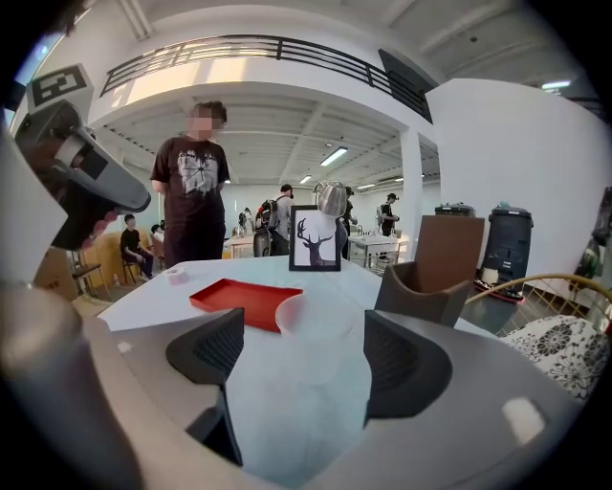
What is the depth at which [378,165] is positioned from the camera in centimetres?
372.2

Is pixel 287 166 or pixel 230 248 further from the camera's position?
pixel 287 166

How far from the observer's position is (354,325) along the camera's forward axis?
0.188 meters

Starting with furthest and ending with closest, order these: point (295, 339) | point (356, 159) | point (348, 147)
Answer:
1. point (356, 159)
2. point (348, 147)
3. point (295, 339)

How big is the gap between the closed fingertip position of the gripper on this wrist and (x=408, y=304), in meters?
0.106

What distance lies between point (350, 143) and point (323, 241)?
3.451 m

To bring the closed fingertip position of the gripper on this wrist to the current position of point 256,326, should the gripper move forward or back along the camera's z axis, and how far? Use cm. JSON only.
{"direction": "forward", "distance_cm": 7.9}

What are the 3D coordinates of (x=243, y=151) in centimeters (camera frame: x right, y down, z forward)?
(-152.7, -225.0, 314.2)

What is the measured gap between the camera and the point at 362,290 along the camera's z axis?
0.284 m

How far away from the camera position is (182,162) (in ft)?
2.020

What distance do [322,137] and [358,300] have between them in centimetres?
334.7

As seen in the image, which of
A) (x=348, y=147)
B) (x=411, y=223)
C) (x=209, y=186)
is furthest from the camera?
(x=348, y=147)

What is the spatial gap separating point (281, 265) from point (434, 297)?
0.408 meters

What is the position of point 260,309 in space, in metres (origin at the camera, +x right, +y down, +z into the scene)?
(-0.075, 0.117, 0.228)

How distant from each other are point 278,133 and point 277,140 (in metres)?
0.567

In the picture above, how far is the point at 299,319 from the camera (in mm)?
207

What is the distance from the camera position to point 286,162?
13.055ft

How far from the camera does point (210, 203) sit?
0.775m

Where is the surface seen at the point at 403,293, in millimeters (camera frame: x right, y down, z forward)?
(97, 51, 121)

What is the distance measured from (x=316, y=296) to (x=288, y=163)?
4.377 metres

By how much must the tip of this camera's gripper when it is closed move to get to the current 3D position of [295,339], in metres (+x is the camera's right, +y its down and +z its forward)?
(-0.004, 0.076, 0.062)

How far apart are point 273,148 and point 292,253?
3.684 metres

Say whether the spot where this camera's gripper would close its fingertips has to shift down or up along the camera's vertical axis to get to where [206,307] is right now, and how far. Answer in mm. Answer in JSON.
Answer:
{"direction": "down", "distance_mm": 62}

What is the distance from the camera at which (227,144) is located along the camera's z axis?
2.673 m

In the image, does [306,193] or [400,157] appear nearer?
[400,157]

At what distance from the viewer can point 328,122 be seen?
2.151 m

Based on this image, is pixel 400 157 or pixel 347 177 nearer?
pixel 400 157
